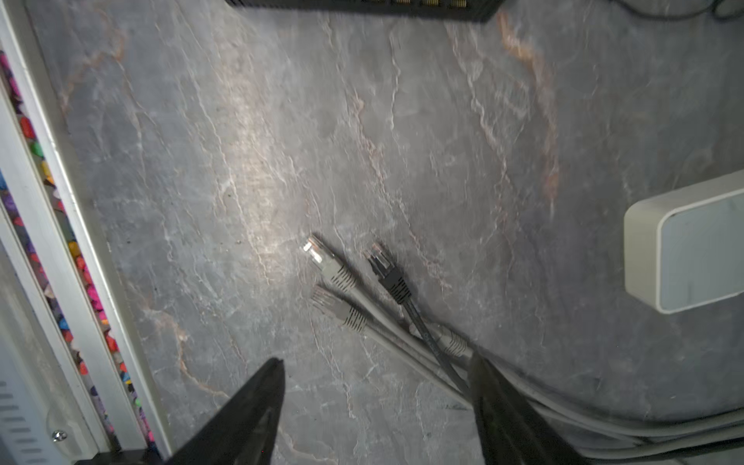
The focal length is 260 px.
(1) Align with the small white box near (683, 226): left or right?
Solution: right
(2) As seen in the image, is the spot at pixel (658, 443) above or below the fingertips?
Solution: below
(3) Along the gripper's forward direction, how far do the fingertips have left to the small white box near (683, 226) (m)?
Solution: roughly 0.076 m
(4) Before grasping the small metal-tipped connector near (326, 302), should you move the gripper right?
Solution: no
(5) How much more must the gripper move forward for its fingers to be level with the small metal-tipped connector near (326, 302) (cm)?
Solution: roughly 7.3 cm
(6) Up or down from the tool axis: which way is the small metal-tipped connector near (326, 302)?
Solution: down
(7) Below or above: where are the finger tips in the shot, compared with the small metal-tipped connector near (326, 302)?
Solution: below
